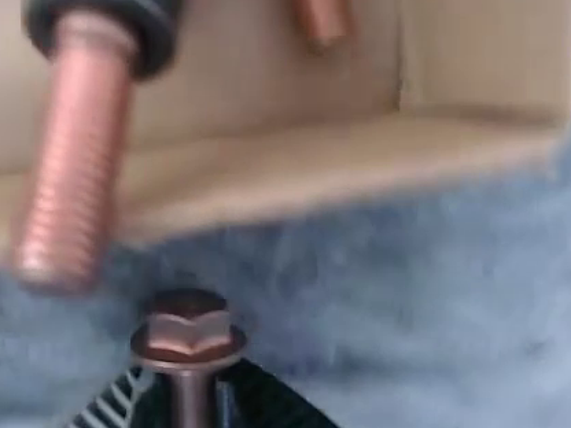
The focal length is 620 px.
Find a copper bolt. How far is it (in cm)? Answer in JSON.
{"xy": [62, 240], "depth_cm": 6.2}
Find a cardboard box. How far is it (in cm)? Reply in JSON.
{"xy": [470, 69], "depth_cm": 9.1}
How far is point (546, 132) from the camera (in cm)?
7.8
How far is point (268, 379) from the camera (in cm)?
11.4
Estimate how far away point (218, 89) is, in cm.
10.3
